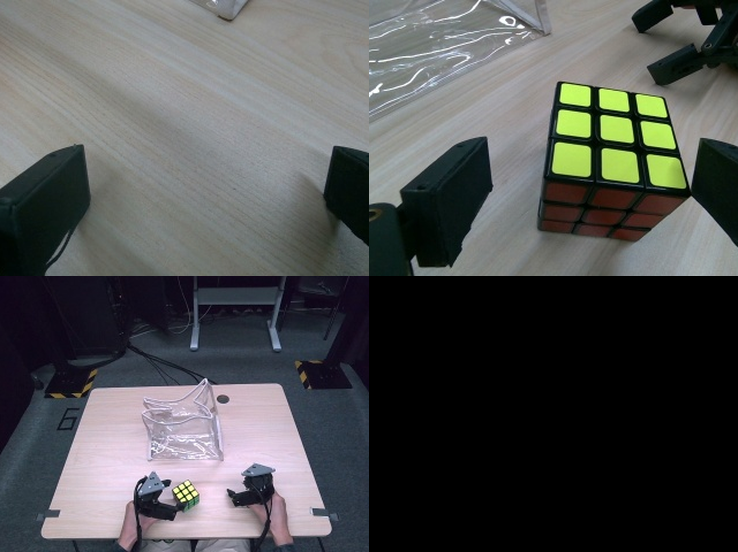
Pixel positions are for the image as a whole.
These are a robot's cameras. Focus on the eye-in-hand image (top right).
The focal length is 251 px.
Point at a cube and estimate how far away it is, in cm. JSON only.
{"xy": [610, 165], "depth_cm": 8.7}
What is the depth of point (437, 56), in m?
0.21
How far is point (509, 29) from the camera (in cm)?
25.4
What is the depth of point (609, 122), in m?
0.10
